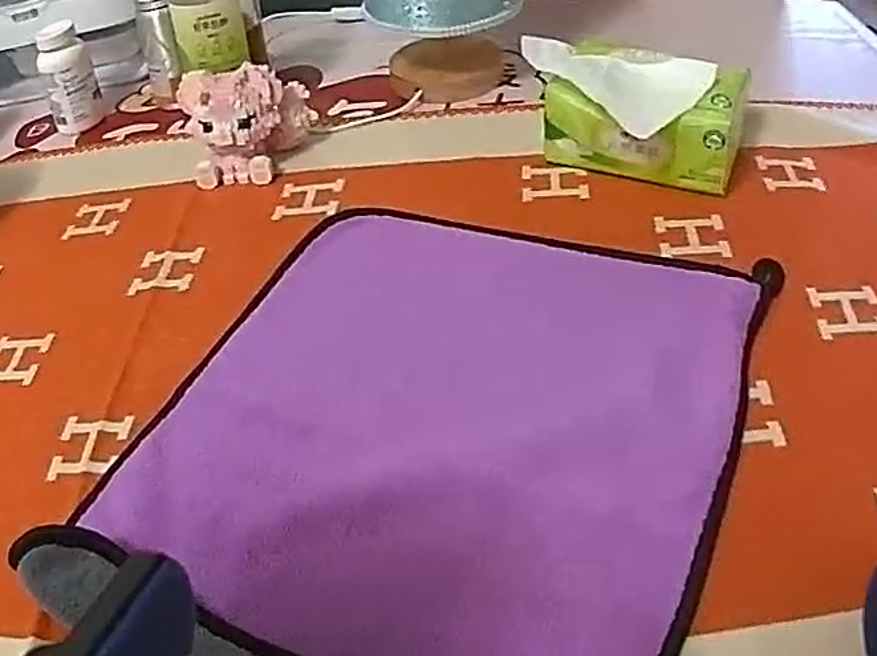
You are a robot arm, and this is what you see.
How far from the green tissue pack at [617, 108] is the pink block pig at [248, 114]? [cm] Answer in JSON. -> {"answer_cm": 26.3}
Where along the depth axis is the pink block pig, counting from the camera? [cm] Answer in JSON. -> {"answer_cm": 55.0}
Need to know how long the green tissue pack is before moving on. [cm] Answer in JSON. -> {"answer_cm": 13.5}
